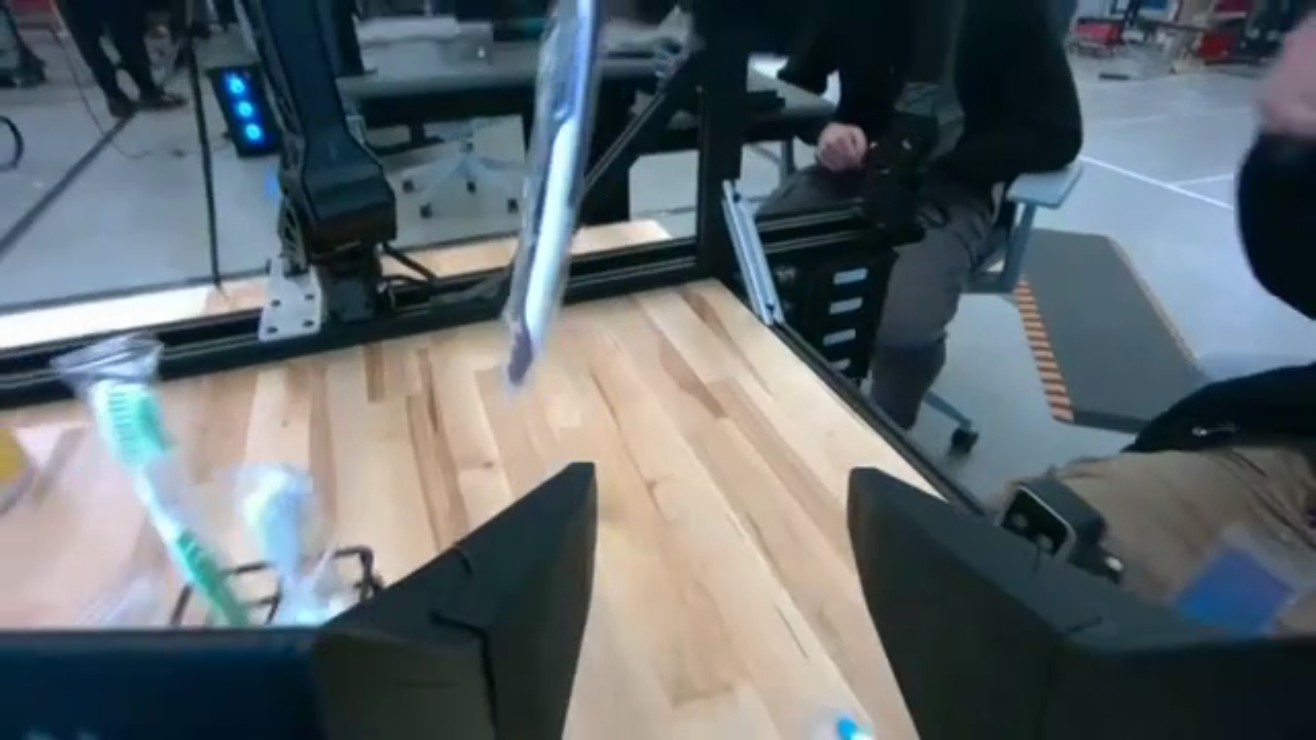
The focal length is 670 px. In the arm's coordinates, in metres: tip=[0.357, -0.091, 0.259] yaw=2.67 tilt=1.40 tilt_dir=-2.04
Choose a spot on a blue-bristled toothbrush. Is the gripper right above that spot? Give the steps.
Blue-bristled toothbrush: at (126, 410)
Spot straight below the gripper: below the image
Gap right in the image: about -0.203 m
Gap up in the image: about 0.111 m
Image right, in the arm's axes = (cos(yaw), sin(yaw)) = (cos(2.67), sin(2.67)) = (-0.891, 0.454)
Image up, in the arm's axes = (-sin(yaw), cos(yaw)) = (-0.454, -0.891)
Move = gap right * image right + gap up * image up = -0.203 * (-0.891, 0.454) + 0.111 * (-0.454, -0.891) = (0.130, -0.191) m
Target = tip + move = (0.357, -0.091) + (0.130, -0.191) = (0.487, -0.282) m
Length of the move = sqrt(0.130^2 + (-0.191)^2) = 0.231 m
Lined up (within 0.02 m)? 0.231 >= 0.02, so no
